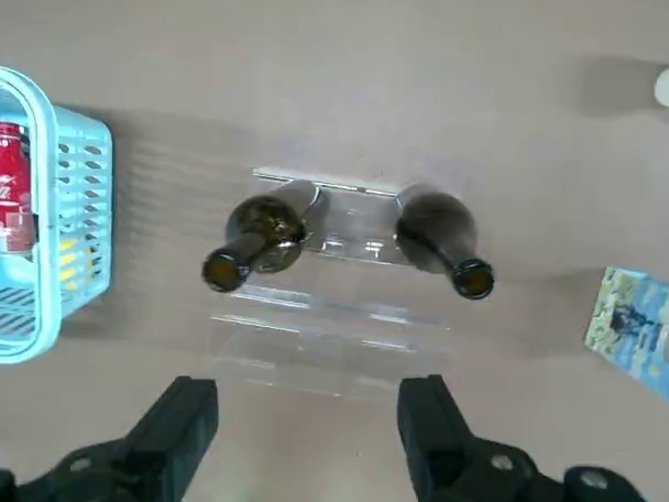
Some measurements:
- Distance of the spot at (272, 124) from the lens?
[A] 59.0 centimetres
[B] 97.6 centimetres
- A
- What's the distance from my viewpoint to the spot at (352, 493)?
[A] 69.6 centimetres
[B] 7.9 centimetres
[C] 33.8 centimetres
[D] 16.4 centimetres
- A
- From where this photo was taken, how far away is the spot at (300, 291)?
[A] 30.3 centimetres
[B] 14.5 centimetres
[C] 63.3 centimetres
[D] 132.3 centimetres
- C
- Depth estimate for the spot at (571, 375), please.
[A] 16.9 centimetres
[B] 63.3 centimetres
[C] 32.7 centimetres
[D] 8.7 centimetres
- B
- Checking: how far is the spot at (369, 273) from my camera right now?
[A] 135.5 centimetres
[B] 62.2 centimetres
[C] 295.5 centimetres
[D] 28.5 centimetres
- B
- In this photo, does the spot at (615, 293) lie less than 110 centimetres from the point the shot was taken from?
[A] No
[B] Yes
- B
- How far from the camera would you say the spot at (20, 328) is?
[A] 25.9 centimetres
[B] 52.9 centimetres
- B
